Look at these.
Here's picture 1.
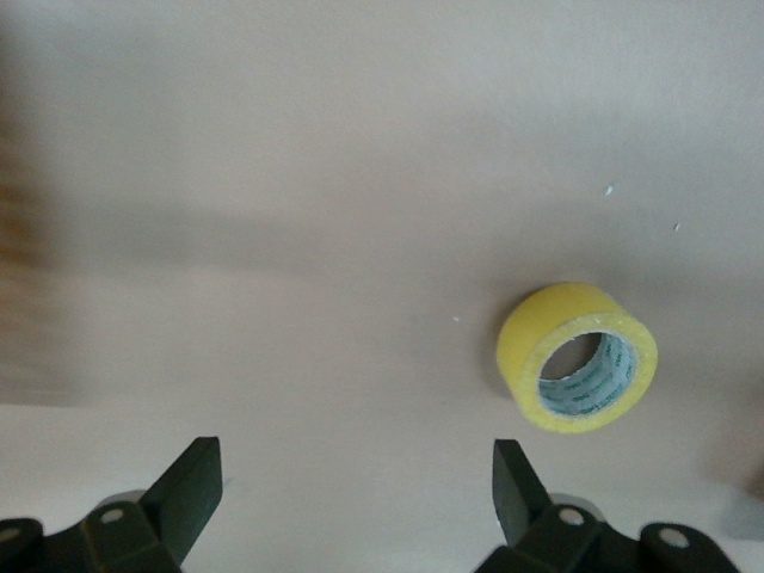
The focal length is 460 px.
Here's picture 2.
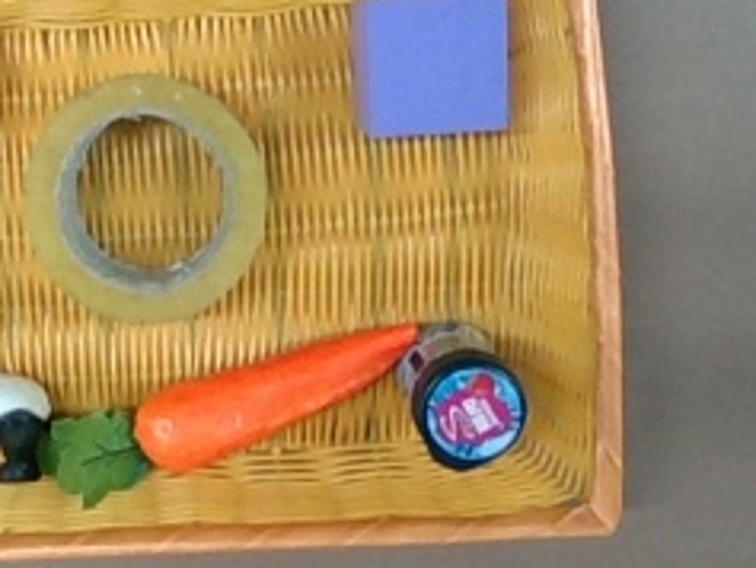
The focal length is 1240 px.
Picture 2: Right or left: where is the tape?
Left.
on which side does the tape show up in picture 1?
Right.
